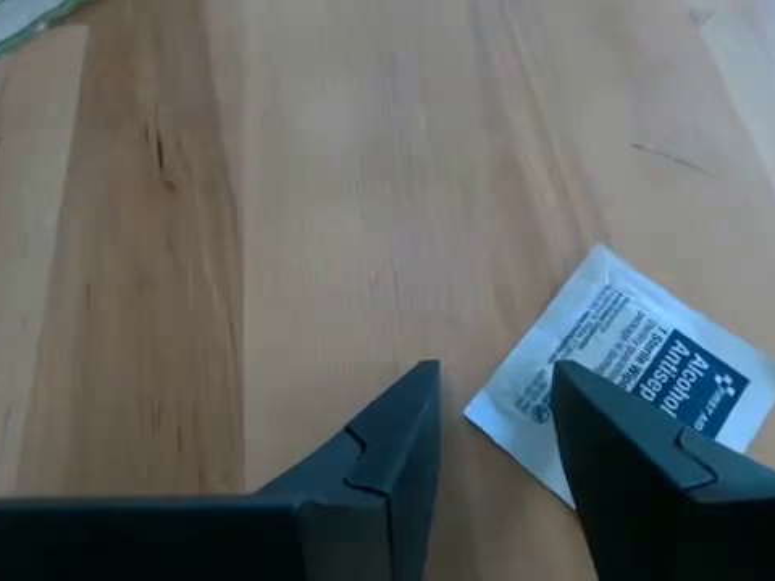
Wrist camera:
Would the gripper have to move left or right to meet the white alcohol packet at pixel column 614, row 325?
right
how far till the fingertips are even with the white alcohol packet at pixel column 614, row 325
around 1.0 centimetres
